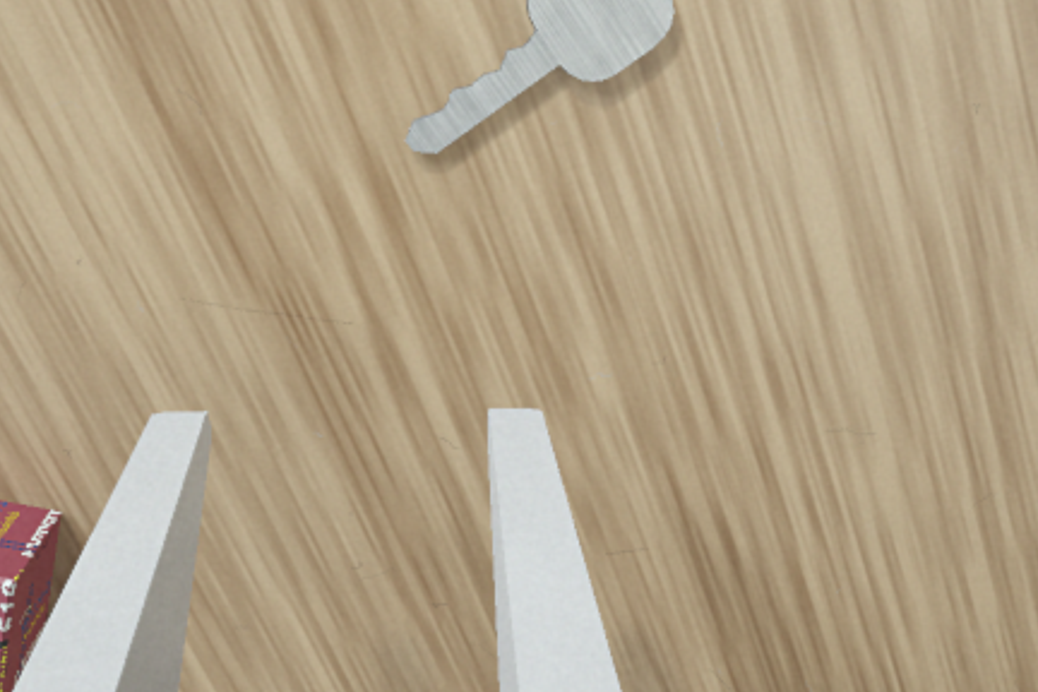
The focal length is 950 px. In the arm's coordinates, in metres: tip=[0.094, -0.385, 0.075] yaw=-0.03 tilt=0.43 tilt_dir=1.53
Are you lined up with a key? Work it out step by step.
Key: at (565, 32)
Going straight down, the gripper lands at: (365, 309)
Gap right in the image ≈ 0.034 m
Gap up in the image ≈ 0.048 m
Image right, in the arm's axes = (cos(yaw), sin(yaw)) = (cos(-0.03), sin(-0.03)) = (1.000, -0.030)
Image up, in the arm's axes = (-sin(yaw), cos(yaw)) = (0.030, 1.000)
Move = gap right × image right + gap up × image up = 0.034 × (1.000, -0.030) + 0.048 × (0.030, 1.000) = (0.035, 0.047) m
New position = tip + move = (0.094, -0.385) + (0.035, 0.047) = (0.129, -0.338) m
Distance to move = √(0.035² + 0.047²) = 0.059 m
Lined up (within 0.02 m)? 0.059 ≥ 0.02, so no
